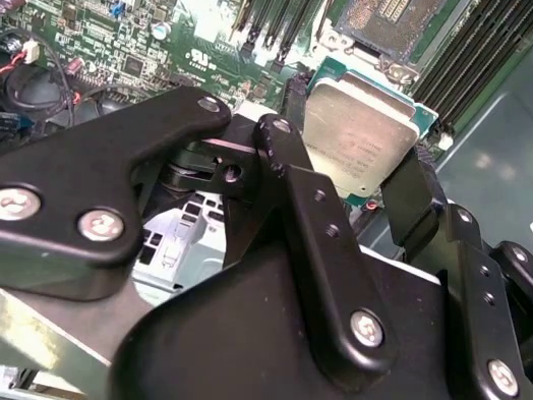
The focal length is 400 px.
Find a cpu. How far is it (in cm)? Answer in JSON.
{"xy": [359, 133], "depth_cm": 14.7}
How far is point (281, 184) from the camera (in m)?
0.090
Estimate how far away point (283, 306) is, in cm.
6.8
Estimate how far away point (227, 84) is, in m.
0.272
